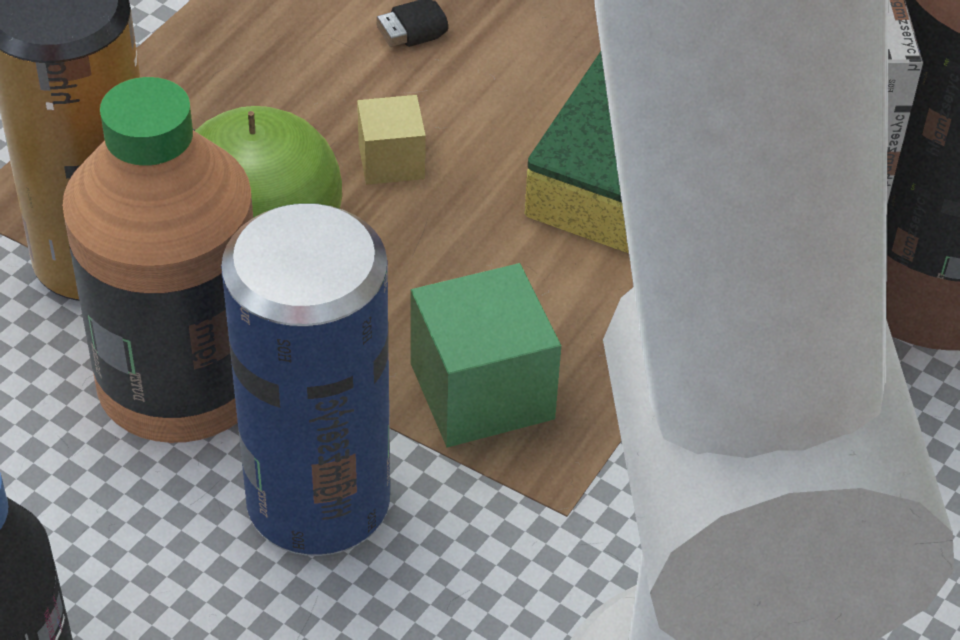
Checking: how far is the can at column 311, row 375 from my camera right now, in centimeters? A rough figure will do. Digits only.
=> 64
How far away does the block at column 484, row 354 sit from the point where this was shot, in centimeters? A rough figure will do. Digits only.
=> 72
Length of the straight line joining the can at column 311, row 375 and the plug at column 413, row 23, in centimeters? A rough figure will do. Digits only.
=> 30
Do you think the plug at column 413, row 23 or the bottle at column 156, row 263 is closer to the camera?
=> bottle
